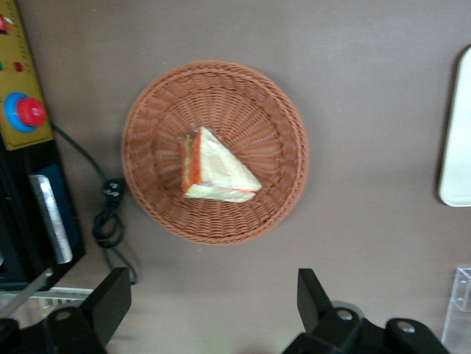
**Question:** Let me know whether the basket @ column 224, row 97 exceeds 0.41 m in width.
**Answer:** No

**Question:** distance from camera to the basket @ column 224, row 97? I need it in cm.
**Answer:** Roughly 45.5 cm

